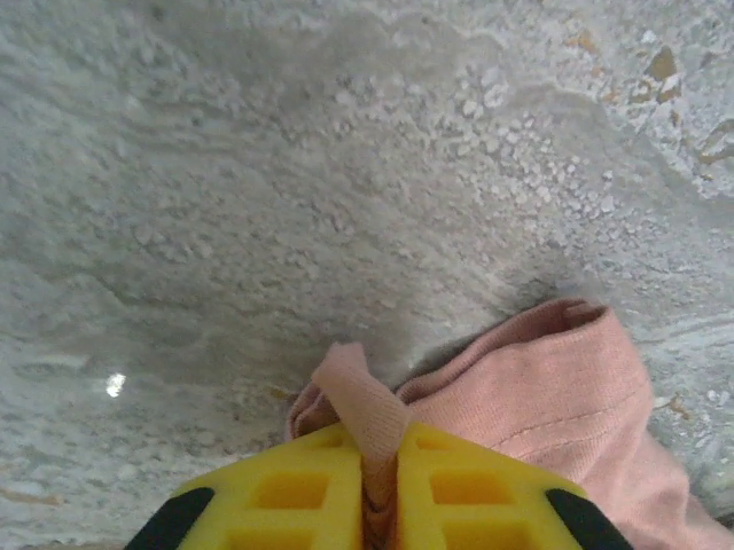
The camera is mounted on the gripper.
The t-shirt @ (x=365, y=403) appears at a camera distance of 74 mm.
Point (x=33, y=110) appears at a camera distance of 57 mm.
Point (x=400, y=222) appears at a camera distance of 77 mm.
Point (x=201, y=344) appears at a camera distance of 78 mm.
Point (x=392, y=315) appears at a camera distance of 85 mm.
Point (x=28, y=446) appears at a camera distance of 78 mm.
